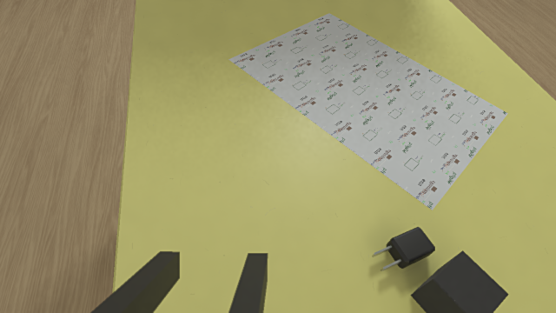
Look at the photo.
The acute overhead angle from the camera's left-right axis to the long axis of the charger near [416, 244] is 25°.
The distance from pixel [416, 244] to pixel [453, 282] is 44 millimeters.
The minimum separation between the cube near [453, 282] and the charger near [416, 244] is 12 millimeters.
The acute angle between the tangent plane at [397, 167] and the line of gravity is 90°.
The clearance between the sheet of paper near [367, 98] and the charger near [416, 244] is 37 millimeters.
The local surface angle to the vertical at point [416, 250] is 88°.
